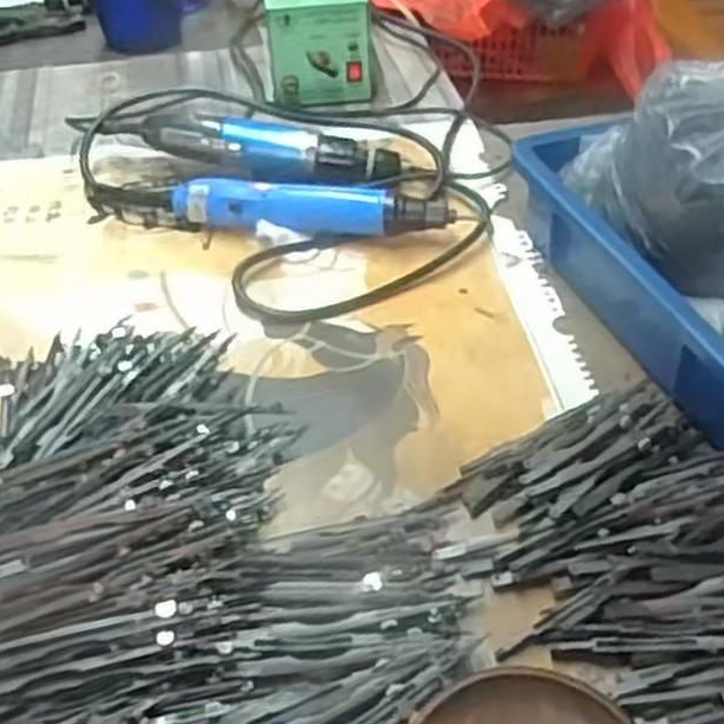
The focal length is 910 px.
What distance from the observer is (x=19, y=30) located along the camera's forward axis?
37.20 inches

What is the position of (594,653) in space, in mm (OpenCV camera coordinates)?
(110, 137, 439)

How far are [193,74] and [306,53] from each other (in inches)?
6.32

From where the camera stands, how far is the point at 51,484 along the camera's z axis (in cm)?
49.0

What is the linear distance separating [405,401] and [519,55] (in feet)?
2.093

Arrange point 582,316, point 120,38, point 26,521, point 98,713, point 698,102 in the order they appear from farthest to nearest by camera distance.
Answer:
point 120,38, point 582,316, point 698,102, point 26,521, point 98,713

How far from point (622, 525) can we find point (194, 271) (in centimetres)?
35.1

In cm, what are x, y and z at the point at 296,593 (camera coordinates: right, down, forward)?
(-3.1, 11.0, 45.3)

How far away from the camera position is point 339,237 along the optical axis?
687mm

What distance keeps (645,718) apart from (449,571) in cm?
11.4

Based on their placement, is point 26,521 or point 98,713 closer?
point 98,713

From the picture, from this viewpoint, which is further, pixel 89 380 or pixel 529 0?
pixel 529 0

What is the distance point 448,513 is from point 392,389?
0.103 metres

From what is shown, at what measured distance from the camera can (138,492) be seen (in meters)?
0.464

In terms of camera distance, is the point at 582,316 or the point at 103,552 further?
the point at 582,316

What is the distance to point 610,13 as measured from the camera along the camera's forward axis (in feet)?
3.289

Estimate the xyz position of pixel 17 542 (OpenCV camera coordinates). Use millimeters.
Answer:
(-164, 85, 450)

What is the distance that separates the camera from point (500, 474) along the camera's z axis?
505 millimetres

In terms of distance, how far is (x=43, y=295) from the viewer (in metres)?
0.644

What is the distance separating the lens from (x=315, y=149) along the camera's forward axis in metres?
0.721

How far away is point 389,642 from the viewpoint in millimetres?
437

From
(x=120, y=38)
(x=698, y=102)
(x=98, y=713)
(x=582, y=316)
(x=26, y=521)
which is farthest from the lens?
(x=120, y=38)

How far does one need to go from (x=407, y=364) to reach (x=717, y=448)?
195 mm
